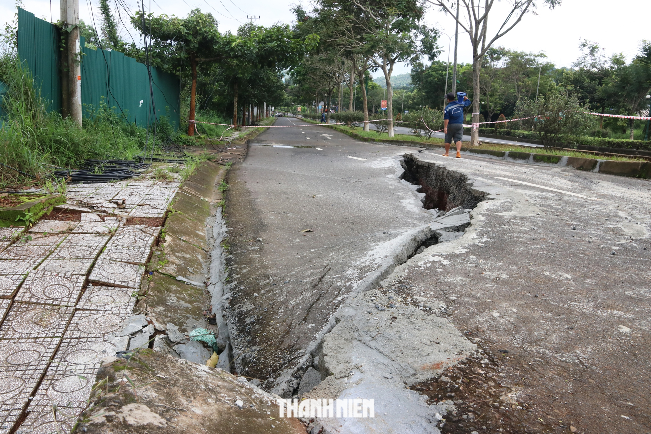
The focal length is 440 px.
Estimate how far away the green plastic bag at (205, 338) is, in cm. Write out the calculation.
Edge pixels: (189, 334), (218, 348)
Actual span ≈ 20.2 cm
Apparent span = √((218 − 189)² + (348 − 334)²) = 32 px
Depth = focal length × actual span ÷ apparent span = 440 × 20.2 ÷ 32 = 277.8 cm
